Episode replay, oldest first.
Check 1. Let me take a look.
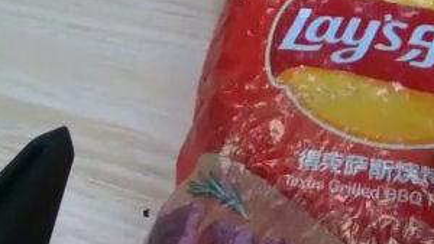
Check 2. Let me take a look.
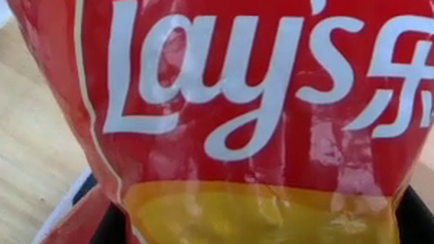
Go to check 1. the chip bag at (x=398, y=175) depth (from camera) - 12 centimeters.
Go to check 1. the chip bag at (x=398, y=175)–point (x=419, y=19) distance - 6 centimeters.
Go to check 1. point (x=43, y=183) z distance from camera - 10 centimeters.
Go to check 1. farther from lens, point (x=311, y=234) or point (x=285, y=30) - Point (x=285, y=30).
